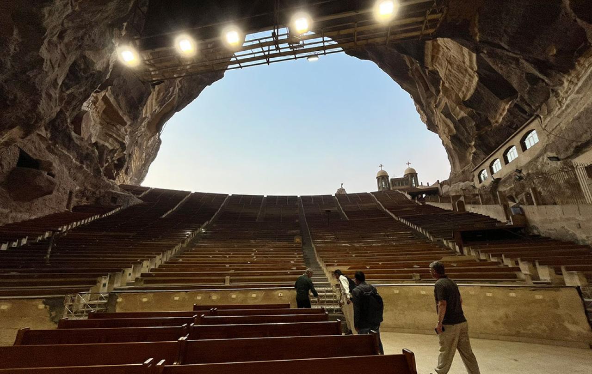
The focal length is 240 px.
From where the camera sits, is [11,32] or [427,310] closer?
[427,310]

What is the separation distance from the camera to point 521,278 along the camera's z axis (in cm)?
572

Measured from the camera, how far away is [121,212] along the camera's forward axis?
16.1 m

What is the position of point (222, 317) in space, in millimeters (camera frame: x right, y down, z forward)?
(-869, 1555, 2863)

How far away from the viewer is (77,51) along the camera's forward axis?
9312mm

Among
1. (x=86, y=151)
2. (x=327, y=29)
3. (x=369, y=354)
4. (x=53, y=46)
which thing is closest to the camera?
(x=369, y=354)

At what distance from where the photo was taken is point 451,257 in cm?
768

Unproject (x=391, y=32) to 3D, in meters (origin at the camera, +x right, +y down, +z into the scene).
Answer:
(4.53, -7.38, 11.52)

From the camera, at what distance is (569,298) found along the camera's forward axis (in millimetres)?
4043

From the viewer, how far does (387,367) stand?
1639 millimetres

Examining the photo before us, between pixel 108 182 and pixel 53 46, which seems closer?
pixel 53 46

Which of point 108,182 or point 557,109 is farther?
point 108,182

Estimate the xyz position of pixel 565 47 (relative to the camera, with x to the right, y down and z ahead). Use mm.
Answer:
(10765, -5590, 9648)

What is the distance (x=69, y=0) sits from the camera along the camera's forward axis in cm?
734

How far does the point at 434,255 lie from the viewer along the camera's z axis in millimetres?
8094

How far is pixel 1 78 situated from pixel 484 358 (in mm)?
13013

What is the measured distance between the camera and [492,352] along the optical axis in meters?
3.63

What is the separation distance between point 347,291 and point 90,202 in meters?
19.1

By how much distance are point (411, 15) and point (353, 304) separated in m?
12.9

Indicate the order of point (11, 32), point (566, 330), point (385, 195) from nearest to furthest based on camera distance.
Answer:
point (566, 330) → point (11, 32) → point (385, 195)

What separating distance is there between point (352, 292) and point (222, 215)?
16.7 m

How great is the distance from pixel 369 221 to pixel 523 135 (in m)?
10.3

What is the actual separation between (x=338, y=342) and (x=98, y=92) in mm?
20190
